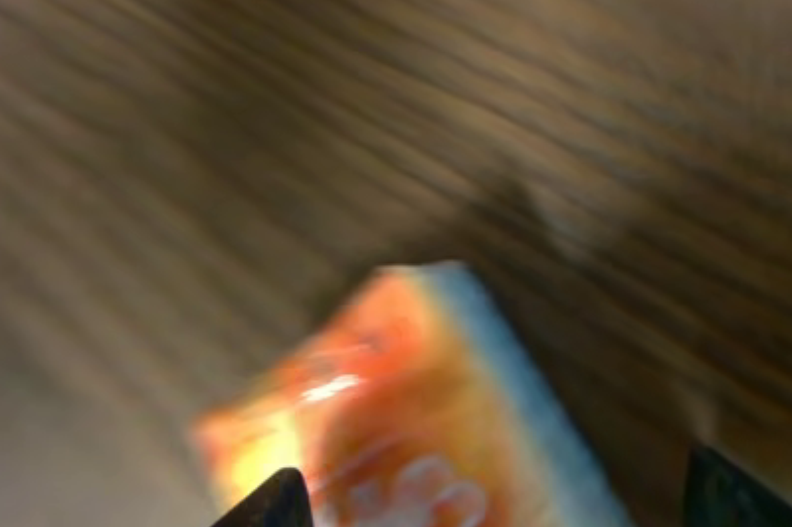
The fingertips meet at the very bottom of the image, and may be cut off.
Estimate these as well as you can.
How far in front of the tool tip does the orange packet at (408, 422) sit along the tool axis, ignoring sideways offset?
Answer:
0.6 centimeters
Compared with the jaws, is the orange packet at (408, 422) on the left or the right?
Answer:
Left
